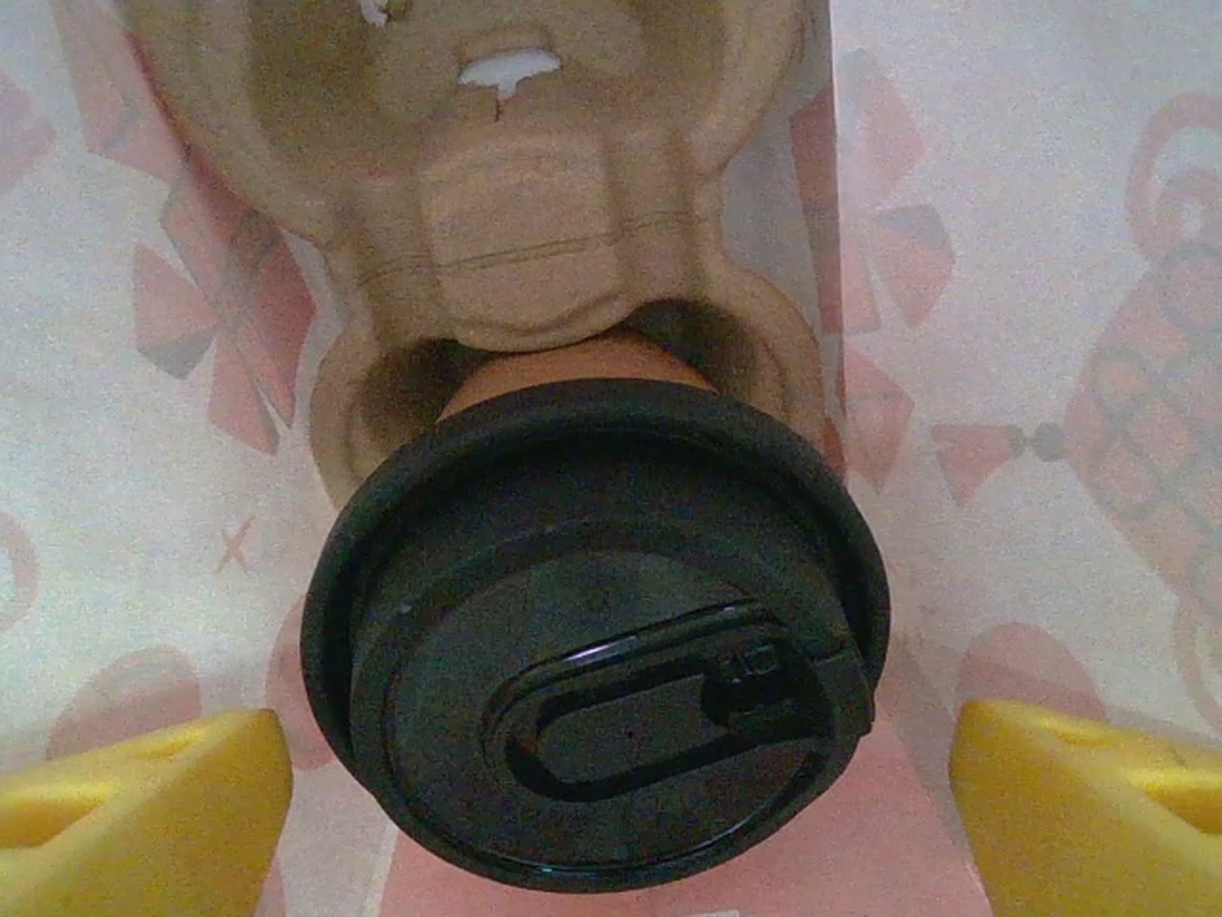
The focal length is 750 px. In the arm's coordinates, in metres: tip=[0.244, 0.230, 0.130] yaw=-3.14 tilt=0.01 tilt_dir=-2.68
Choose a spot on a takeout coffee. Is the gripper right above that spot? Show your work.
Takeout coffee: pixel (602, 650)
Where the gripper would land: (622, 741)
Gap right in the image ≈ -0.002 m
Gap up in the image ≈ 0.019 m
Image right, in the arm's axes = (cos(yaw), sin(yaw)) = (cos(-3.14), sin(-3.14)) = (-1.000, -0.002)
Image up, in the arm's axes = (-sin(yaw), cos(yaw)) = (0.002, -1.000)
Move = gap right × image right + gap up × image up = -0.002 × (-1.000, -0.002) + 0.019 × (0.002, -1.000) = (0.002, -0.019) m
Target = tip + move = (0.244, 0.230) + (0.002, -0.019) = (0.246, 0.211) m
Distance to move = √(0.002² + (-0.019)²) = 0.019 m
Lined up (within 0.02 m)? 0.019 < 0.02, so yes
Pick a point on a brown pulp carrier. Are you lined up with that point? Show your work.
Brown pulp carrier: pixel (537, 211)
Where the gripper would land: (622, 741)
Gap right in the image ≈ -0.010 m
Gap up in the image ≈ 0.059 m
Image right, in the arm's axes = (cos(yaw), sin(yaw)) = (cos(-3.14), sin(-3.14)) = (-1.000, -0.002)
Image up, in the arm's axes = (-sin(yaw), cos(yaw)) = (0.002, -1.000)
Move = gap right × image right + gap up × image up = -0.010 × (-1.000, -0.002) + 0.059 × (0.002, -1.000) = (0.010, -0.059) m
Target = tip + move = (0.244, 0.230) + (0.010, -0.059) = (0.254, 0.171) m
Distance to move = √(0.010² + (-0.059)²) = 0.060 m
Lined up (within 0.02 m)? 0.060 ≥ 0.02, so no
